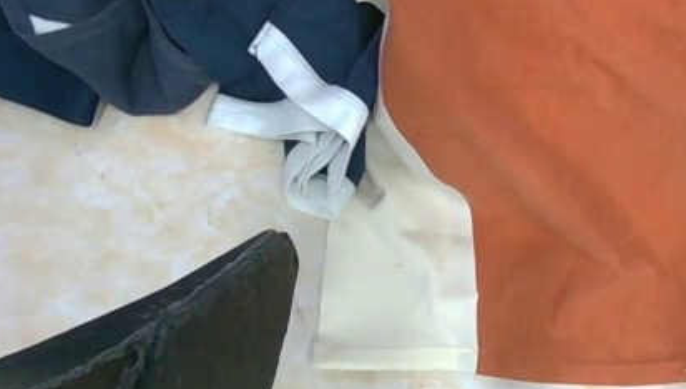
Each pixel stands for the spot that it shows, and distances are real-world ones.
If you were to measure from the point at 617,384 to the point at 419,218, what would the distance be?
0.123 metres

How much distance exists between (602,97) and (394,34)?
9.9cm

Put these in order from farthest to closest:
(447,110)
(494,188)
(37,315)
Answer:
(37,315) > (494,188) > (447,110)

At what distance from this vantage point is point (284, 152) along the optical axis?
36.1cm

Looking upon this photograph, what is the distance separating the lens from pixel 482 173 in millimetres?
317

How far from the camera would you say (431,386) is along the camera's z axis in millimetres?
332

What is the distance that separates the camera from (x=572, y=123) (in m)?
0.314

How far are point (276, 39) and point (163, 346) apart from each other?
0.243 meters

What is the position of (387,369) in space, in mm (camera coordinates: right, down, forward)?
(22, 80, 335)

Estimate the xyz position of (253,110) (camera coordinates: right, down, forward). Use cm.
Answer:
(-4.0, -4.0, 35.1)

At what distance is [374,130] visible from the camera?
1.094 ft

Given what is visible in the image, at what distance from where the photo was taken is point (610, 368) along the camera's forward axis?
1.068 ft

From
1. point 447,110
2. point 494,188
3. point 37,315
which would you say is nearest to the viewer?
point 447,110

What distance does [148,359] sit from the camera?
0.096m

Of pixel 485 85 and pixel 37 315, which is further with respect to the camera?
pixel 37 315

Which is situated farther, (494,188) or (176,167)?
(176,167)

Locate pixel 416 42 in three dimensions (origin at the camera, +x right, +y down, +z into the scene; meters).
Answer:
(0.030, -0.062, 0.292)

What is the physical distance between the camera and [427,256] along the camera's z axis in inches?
13.66

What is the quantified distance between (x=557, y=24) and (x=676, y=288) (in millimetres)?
143

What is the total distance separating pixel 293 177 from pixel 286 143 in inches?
0.83

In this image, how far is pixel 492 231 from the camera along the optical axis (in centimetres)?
34.3

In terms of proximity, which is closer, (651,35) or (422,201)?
(651,35)

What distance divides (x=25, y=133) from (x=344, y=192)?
0.503 ft
